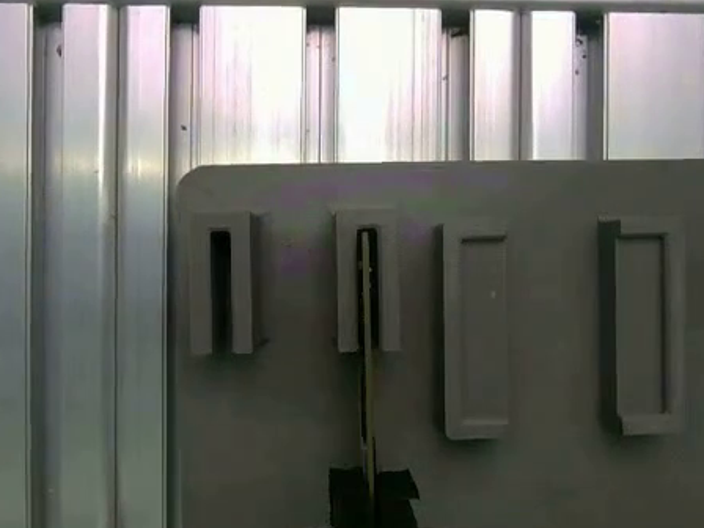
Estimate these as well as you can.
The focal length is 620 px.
How much depth separates point x=382, y=511 from point x=360, y=24? -> From the viewpoint, point x=360, y=24 is farther than point x=382, y=511 by approximately 0.047m.
How far does the grey fixture plate at x=535, y=500 lie from the point of view of this shot? -> The grey fixture plate at x=535, y=500 lies at roughly 0.179m from the camera.
Tell me how far into the scene point x=338, y=164 sits, measured from the camera. -> The camera is separated from point x=338, y=164 by 0.174m.
Looking at this photo, is point x=601, y=349 or point x=236, y=289 farther from where the picture was taken? -> Seen from the camera, of point x=601, y=349 and point x=236, y=289 the further one is point x=601, y=349.
i need the depth for point x=261, y=392 -> Point x=261, y=392 is at a depth of 0.175m.
I'm checking: point x=703, y=377 further than 0.1m from the camera? Reply YES or NO. -> YES.
How much distance lies between the grey fixture plate at x=535, y=500 and point x=382, y=511, point to point? -> Straight-line distance, the grey fixture plate at x=535, y=500 to point x=382, y=511: 0.065m.
